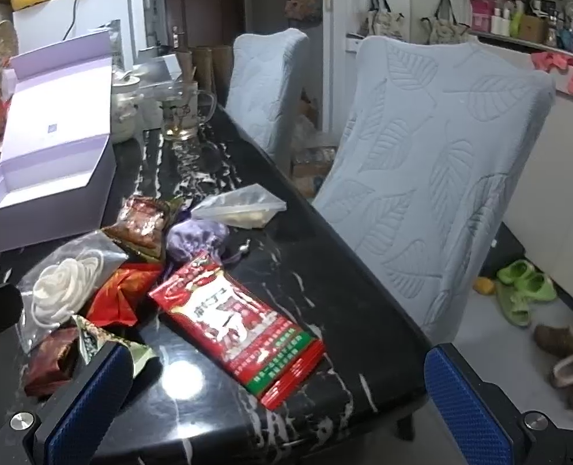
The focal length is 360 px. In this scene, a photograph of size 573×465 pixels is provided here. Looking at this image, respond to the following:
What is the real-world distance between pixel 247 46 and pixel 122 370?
1.127 meters

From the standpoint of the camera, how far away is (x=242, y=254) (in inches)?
13.28

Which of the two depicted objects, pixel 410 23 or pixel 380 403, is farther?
pixel 410 23

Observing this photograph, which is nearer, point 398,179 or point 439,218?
point 439,218

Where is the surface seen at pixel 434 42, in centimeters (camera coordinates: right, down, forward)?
(104.5, -133.4, 208.1)

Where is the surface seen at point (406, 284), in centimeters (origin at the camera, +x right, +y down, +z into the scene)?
(19.0, 8.2, 53.6)

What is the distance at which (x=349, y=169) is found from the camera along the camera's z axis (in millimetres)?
700

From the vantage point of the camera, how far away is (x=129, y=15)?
3.296ft

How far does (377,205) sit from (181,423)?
20.20 inches

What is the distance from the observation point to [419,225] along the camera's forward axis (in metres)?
0.537

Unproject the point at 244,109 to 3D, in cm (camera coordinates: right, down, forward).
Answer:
(-12.1, -35.7, 97.7)

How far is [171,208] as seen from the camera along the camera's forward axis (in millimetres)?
349

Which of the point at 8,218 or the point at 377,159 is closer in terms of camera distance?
the point at 8,218

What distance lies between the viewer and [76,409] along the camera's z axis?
0.068 metres

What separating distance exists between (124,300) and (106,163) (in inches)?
12.20

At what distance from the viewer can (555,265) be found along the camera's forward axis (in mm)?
1234

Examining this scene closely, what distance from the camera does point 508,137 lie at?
1.323 ft

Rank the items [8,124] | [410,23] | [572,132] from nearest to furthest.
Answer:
[8,124]
[572,132]
[410,23]

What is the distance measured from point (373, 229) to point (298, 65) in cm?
44.2

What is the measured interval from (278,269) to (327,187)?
18.55 inches

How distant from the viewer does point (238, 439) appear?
18.3cm

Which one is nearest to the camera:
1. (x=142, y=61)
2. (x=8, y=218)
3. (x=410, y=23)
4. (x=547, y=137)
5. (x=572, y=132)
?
(x=8, y=218)

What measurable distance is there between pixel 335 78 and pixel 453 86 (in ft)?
5.580
